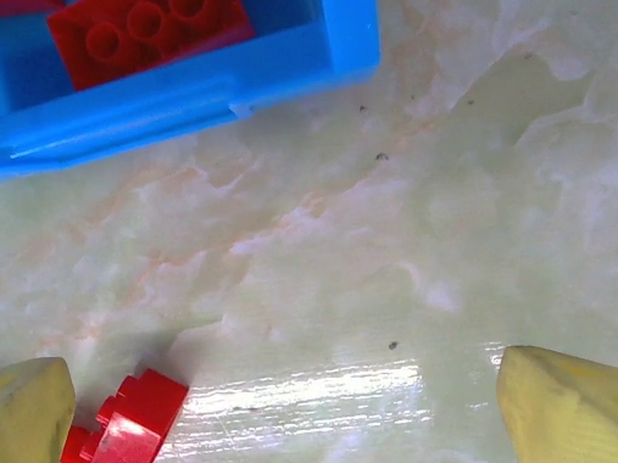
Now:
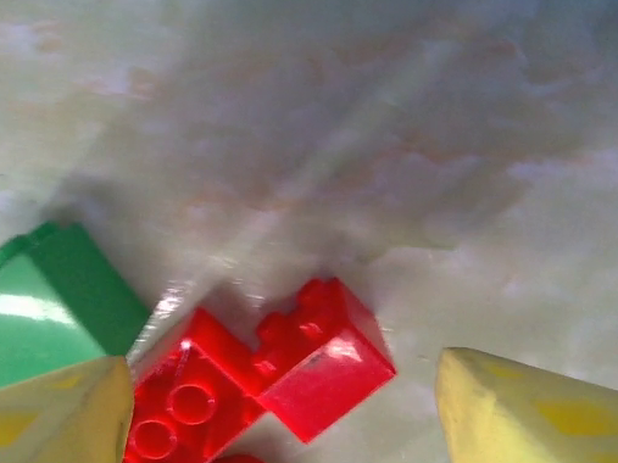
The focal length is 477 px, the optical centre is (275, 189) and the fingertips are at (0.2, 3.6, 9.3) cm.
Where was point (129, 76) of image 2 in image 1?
out of view
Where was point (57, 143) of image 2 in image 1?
out of view
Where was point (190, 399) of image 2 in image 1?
out of view
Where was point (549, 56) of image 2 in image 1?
[220, 165]
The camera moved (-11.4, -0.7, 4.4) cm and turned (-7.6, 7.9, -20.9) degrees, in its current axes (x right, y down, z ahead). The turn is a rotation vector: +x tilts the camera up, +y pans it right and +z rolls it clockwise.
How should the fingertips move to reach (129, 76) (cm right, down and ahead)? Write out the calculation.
Same point in image 1: out of view, so can't triangulate
Depth by eye ≈ 13.7 cm
Right of the camera = (x − centre x) × depth / focal length = (129 − 275) × 13.7 / 477 = -4.2 cm
Down from the camera = (y − centre y) × depth / focal length = (76 − 189) × 13.7 / 477 = -3.2 cm
From the fingertips = (right, down, depth) − fingertips = (-4.2, -3.2, 13.7) − (0.2, 3.6, 9.3) = (-4.4, -6.8, 4.4) cm
Between the fingers? no
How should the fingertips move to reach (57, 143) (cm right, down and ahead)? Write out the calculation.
Same point in image 1: out of view, so can't triangulate
Depth by eye ≈ 14.1 cm
Right of the camera = (x − centre x) × depth / focal length = (57 − 275) × 14.1 / 477 = -6.4 cm
Down from the camera = (y − centre y) × depth / focal length = (143 − 189) × 14.1 / 477 = -1.4 cm
From the fingertips = (right, down, depth) − fingertips = (-6.4, -1.4, 14.1) − (0.2, 3.6, 9.3) = (-6.6, -5.0, 4.8) cm
Between the fingers? no
